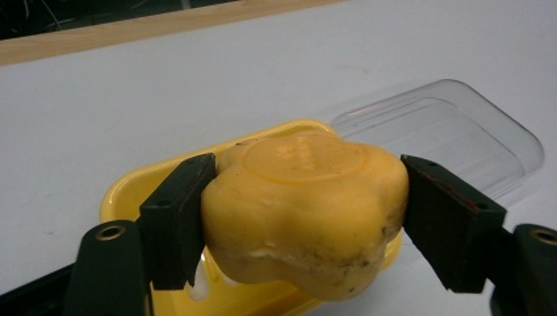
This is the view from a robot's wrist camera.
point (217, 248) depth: 8.0 cm
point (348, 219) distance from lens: 7.1 cm
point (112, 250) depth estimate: 5.8 cm
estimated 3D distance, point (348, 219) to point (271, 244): 2.2 cm
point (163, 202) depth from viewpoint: 6.9 cm
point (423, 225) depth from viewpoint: 8.4 cm
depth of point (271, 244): 7.7 cm
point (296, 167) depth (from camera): 8.4 cm
